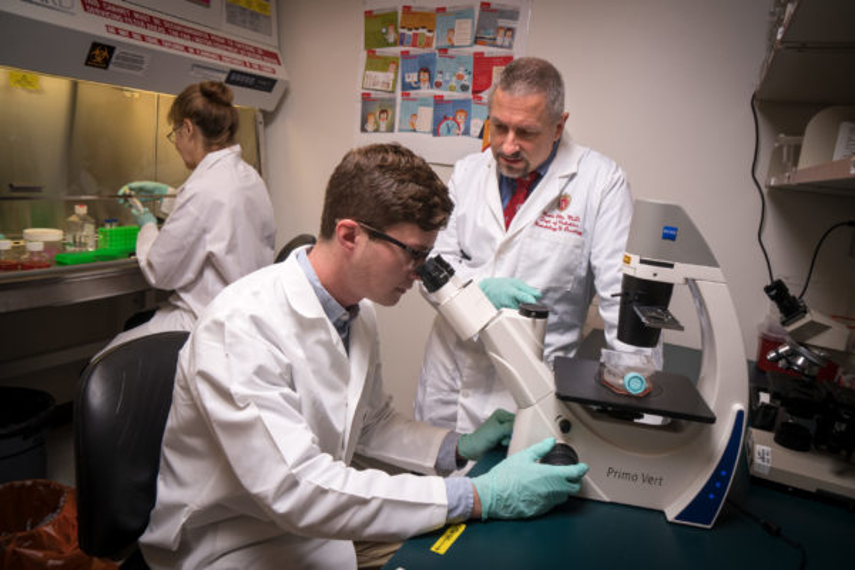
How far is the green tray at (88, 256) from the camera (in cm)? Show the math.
Edges: (55, 260), (130, 254)
True span ≈ 34.0 cm
Span in the image = √((130 - 55)² + (260 - 254)²) = 75 px
Focal length ≈ 520 px
Depth = focal length · true span / span in the image = 520 · 34.0 / 75 = 235.7 cm
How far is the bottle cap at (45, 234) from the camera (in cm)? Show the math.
Edges: (22, 234), (63, 234)
True span ≈ 17.8 cm
Span in the image = 63 - 22 = 41 px
Depth = focal length · true span / span in the image = 520 · 17.8 / 41 = 225.8 cm
